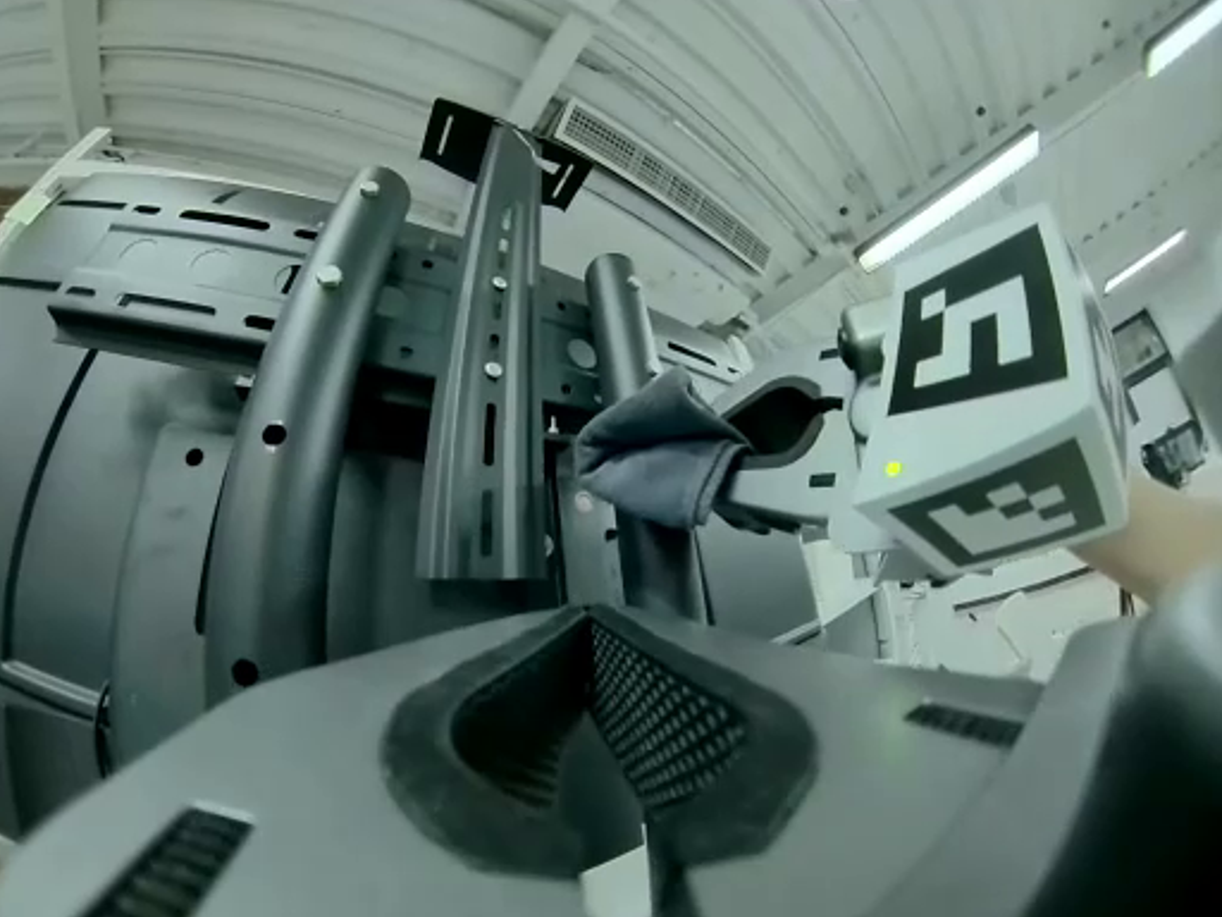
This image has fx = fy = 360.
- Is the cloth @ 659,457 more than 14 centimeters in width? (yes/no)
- no
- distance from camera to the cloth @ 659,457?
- It's 17.2 centimeters away.
